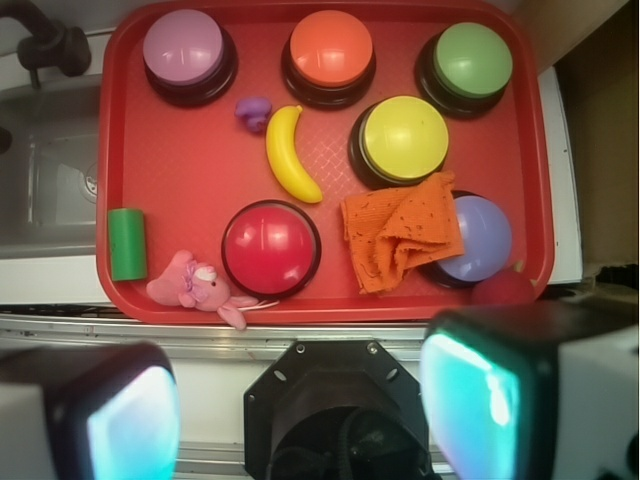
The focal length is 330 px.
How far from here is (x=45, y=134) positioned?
0.30 metres

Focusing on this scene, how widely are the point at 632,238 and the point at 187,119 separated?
0.42 meters

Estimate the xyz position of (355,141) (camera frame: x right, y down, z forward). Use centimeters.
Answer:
(4.4, -8.9, 28.3)

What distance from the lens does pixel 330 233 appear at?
295mm

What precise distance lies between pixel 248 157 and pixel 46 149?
196 millimetres

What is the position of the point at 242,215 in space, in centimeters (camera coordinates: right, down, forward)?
(-5.0, -2.4, 27.0)

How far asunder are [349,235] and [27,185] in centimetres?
30.5

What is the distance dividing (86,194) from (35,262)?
0.08m

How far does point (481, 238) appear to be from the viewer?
265 mm

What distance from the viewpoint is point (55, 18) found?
0.28m

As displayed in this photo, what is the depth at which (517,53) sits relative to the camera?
0.30 meters

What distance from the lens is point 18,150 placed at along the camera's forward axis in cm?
29.6

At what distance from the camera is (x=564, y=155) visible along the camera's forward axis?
31.4 centimetres

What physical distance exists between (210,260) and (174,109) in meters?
0.14

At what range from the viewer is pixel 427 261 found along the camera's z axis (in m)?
0.26

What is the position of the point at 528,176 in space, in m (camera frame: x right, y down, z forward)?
(0.213, -0.065, 0.302)

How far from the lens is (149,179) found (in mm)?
296

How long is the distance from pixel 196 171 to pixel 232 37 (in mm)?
136
